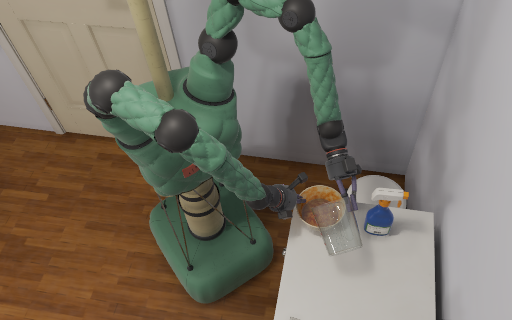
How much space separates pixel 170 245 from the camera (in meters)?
2.107

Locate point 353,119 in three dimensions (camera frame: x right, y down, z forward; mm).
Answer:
(455, -189, 2219)

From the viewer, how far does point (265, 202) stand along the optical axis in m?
1.309

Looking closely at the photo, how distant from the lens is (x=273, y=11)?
4.061ft

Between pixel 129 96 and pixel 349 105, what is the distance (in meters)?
1.287

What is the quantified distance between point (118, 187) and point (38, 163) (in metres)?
0.523

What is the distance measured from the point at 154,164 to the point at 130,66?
0.963 metres

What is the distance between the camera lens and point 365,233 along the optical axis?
1.510 meters

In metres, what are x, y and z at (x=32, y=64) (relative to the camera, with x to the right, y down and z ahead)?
(-1.111, -0.475, 2.363)

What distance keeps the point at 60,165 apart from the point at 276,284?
54.89 inches

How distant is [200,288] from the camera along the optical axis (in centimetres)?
201.5

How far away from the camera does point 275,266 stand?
7.313 feet

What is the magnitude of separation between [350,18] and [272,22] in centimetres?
30.1

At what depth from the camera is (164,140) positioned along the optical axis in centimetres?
106.3

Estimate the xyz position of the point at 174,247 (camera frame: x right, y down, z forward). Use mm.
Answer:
(-360, 387, 2100)

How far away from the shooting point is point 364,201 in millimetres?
1963

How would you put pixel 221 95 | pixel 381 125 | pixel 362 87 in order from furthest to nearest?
pixel 381 125 → pixel 362 87 → pixel 221 95

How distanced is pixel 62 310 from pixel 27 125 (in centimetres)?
120.4

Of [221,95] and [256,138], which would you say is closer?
[221,95]

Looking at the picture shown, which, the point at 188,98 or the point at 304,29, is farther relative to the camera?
the point at 188,98

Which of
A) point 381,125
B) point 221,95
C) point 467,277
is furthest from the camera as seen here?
point 381,125

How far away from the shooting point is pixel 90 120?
8.714 feet

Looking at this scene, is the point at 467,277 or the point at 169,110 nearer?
the point at 169,110
